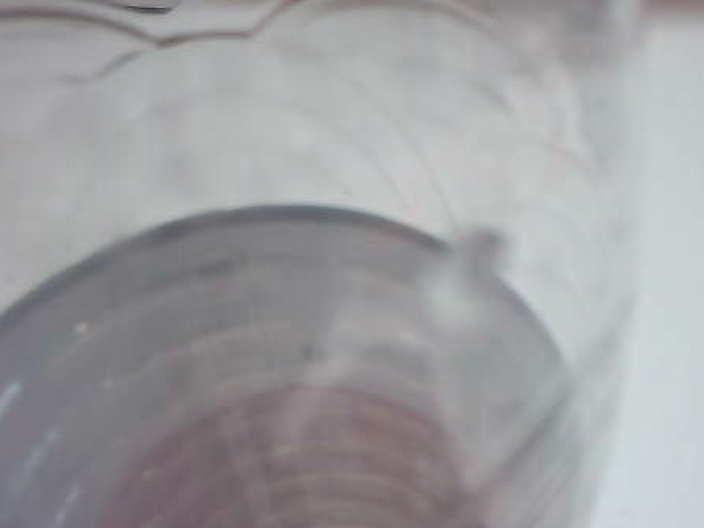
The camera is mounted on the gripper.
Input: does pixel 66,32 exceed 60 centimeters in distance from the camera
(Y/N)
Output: N
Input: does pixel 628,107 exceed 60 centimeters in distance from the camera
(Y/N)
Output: N
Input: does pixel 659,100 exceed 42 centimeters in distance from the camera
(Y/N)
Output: N
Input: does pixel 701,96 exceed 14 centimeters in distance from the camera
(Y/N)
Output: Y
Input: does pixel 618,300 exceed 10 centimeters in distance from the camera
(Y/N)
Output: Y
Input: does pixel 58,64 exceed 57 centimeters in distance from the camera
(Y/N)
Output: N
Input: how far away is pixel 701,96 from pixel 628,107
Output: 3.5 centimeters
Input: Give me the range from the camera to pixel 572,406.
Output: 21.5 centimeters
